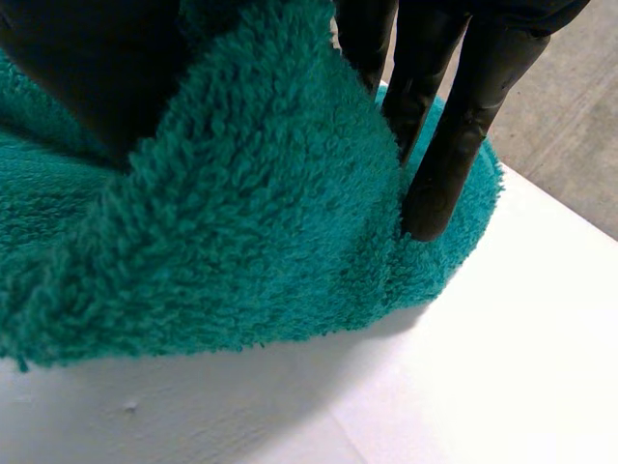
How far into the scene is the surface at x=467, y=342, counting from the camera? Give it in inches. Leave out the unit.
5.8
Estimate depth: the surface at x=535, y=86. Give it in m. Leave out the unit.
0.523
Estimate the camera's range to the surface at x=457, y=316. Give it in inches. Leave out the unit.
6.2
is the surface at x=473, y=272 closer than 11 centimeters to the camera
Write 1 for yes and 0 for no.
0
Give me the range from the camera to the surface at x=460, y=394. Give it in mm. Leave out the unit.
123
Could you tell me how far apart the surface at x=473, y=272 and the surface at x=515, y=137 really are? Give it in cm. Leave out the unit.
44.1
